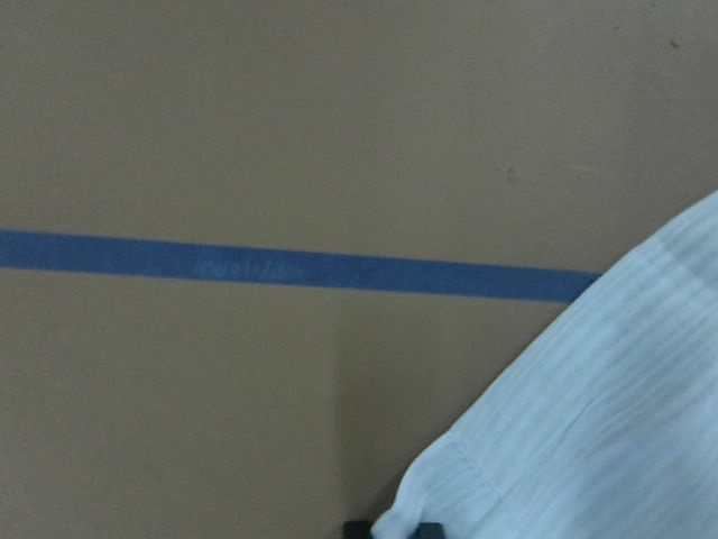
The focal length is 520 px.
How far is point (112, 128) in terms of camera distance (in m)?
0.142

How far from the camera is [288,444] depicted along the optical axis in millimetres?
149

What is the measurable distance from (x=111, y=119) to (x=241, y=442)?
0.096m

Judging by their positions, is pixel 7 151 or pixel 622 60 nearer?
pixel 7 151

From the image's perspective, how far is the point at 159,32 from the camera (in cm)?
14.3

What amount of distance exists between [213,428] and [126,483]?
27 mm

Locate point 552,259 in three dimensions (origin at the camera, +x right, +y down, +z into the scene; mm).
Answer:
(60, -4, 161)

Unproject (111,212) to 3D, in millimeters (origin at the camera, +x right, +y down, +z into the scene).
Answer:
(-67, -16, 142)

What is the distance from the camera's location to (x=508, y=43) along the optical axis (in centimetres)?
15.9

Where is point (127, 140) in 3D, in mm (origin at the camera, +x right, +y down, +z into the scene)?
(-63, -36, 142)

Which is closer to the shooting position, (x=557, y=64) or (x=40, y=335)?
(x=40, y=335)

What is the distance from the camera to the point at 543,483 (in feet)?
0.512

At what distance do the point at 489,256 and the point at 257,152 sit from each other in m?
0.075

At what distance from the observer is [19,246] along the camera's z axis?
0.453ft

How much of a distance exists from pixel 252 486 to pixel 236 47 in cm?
12.4

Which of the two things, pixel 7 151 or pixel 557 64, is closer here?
pixel 7 151

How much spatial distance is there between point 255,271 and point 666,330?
0.122m

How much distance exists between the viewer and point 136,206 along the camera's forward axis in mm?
143

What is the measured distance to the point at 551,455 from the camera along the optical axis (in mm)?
157

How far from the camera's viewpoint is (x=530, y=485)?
156mm

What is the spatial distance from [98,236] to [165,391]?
4.6cm
